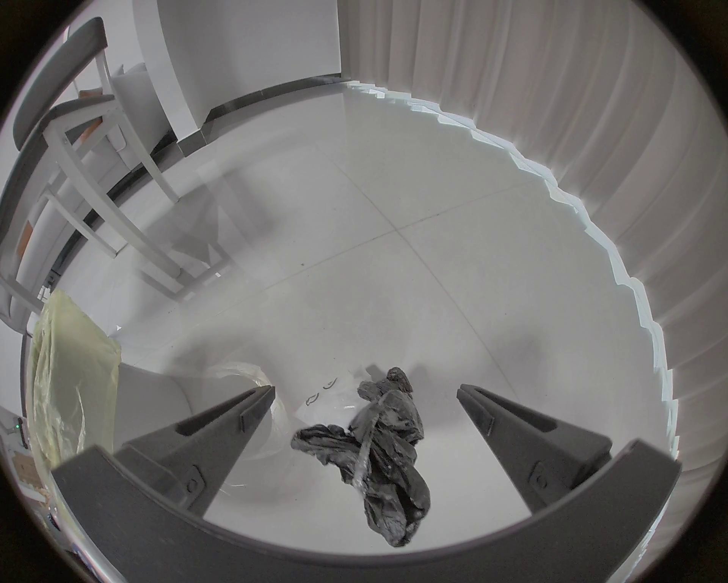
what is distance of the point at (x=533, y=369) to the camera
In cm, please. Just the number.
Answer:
25.2
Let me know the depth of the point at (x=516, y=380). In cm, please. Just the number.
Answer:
24.7
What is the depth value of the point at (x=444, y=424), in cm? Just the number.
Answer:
22.7
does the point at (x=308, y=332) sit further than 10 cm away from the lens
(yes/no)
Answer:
Yes
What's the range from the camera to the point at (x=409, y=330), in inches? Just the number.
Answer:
11.4
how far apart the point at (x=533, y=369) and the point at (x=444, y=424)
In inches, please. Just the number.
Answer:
7.2
